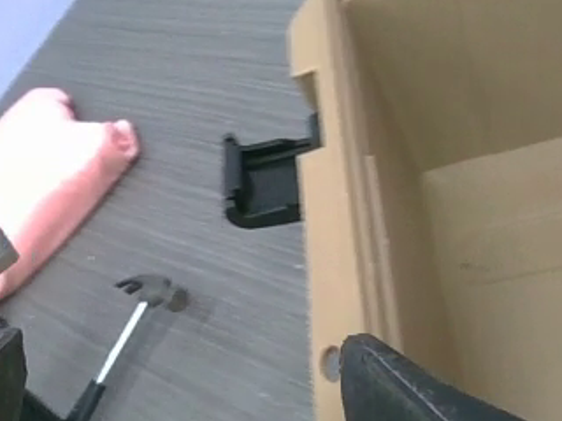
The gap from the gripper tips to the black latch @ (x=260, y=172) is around 233 mm.
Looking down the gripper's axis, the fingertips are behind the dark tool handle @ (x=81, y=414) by 154 mm.
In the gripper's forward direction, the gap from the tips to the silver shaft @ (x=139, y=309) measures 235 mm.
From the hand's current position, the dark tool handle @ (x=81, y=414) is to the left.
